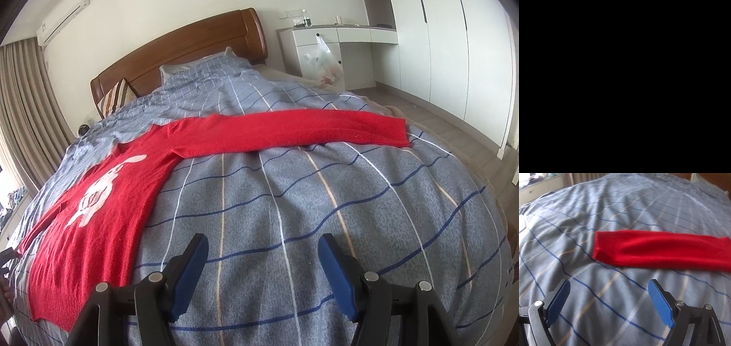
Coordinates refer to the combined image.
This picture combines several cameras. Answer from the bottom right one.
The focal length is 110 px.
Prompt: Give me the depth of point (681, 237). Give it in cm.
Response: 20.9

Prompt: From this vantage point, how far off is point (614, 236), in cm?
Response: 19.6

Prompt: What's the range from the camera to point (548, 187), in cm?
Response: 105.0

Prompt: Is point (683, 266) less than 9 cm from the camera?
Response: no

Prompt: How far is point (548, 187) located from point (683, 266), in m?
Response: 1.764

